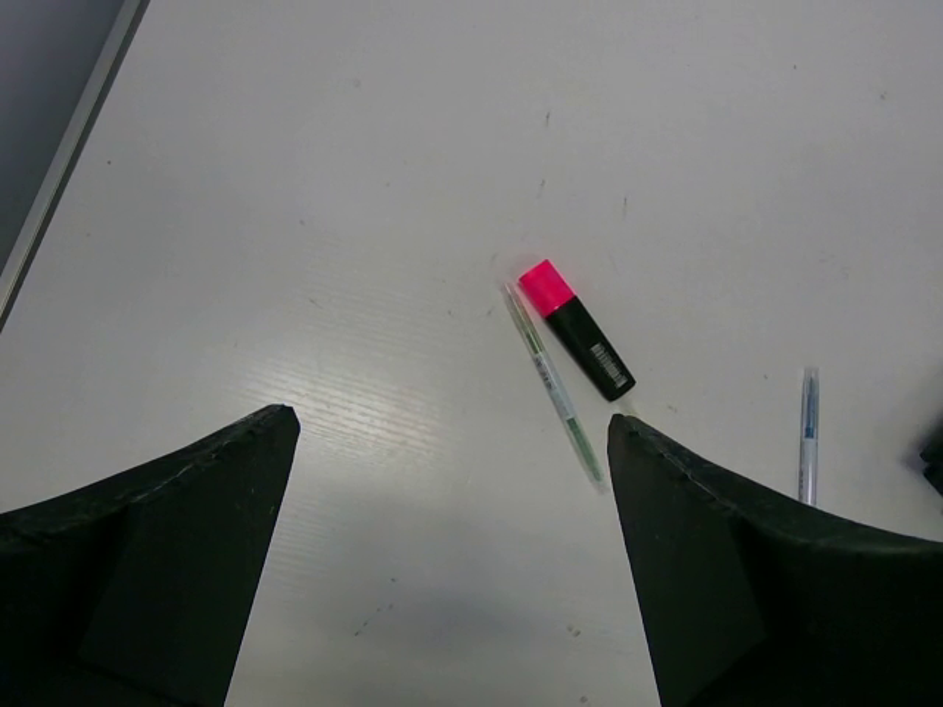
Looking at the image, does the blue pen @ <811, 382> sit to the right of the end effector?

yes

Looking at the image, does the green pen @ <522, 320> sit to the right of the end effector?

yes

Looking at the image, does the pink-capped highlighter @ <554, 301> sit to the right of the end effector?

yes

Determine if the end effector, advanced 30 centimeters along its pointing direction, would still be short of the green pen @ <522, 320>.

no

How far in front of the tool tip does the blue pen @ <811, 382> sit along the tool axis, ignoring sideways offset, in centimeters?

17.2 centimeters

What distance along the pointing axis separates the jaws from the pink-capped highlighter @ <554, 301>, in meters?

0.192 meters

